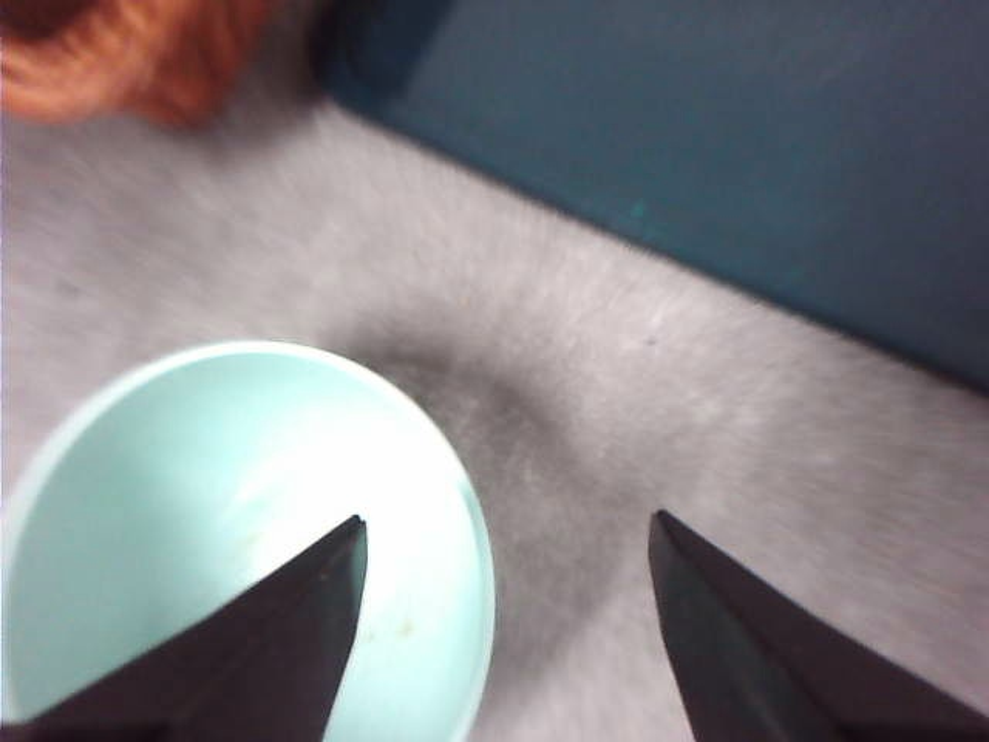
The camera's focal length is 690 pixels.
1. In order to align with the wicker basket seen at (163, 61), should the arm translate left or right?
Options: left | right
left
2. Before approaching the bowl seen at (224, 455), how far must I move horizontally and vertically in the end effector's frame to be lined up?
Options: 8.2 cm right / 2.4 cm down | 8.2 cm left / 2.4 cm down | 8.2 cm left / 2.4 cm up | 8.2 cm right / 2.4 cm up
8.2 cm left / 2.4 cm down
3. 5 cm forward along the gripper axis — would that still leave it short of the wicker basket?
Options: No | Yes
Yes
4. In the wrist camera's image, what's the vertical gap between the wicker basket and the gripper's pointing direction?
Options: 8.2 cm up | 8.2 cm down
8.2 cm up
